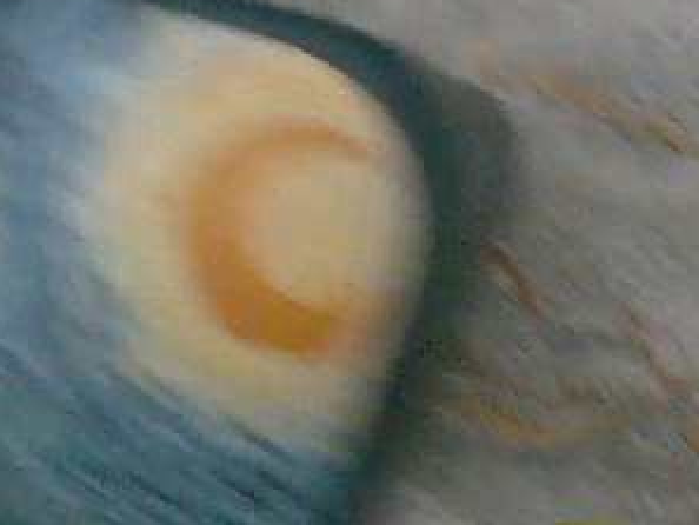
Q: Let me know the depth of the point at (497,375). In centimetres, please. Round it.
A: 15 centimetres.
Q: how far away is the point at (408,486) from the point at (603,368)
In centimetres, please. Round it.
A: 4 centimetres.
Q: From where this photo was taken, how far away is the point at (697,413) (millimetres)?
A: 144 millimetres.
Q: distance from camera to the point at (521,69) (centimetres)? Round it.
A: 14 centimetres.
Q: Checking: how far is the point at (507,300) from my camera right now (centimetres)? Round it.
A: 15 centimetres.
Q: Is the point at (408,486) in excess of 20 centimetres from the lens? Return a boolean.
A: False
